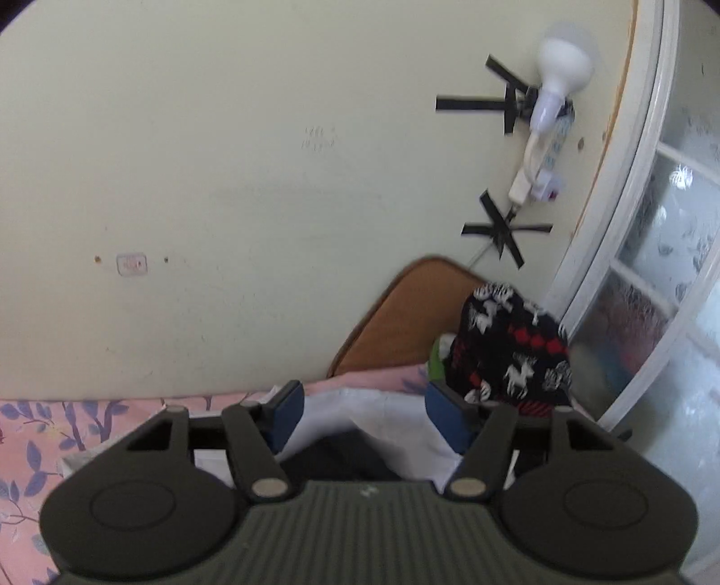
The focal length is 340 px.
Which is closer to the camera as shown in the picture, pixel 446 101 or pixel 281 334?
pixel 446 101

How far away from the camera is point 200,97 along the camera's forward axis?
22.1 cm

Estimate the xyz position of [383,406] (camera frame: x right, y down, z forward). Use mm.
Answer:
(23, 139, 455)

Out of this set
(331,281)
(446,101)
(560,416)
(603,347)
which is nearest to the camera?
(560,416)

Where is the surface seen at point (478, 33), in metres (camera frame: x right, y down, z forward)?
(0.129, -0.319, 0.274)

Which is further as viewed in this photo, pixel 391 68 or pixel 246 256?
pixel 246 256

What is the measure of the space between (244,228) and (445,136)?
9.88 inches

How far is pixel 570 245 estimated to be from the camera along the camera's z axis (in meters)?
0.588

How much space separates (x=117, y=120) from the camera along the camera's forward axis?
193 mm

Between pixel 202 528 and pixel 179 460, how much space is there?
2.2cm

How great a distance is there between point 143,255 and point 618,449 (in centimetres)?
37.7

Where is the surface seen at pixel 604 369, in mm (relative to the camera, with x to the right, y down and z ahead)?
(517, 135, 587)

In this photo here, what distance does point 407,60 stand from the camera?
0.900 ft

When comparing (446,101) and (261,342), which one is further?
(261,342)

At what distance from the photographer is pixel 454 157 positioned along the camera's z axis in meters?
0.372

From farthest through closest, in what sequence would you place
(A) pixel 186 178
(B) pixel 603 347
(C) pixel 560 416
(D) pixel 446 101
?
1. (B) pixel 603 347
2. (D) pixel 446 101
3. (A) pixel 186 178
4. (C) pixel 560 416

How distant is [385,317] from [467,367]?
0.134 meters

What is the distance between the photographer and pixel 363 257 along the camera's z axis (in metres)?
0.410

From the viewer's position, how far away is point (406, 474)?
14.80 inches

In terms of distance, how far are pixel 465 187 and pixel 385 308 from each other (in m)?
0.198

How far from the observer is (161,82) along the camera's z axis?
0.195m

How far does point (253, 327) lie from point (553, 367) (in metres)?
0.409

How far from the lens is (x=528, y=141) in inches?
15.04
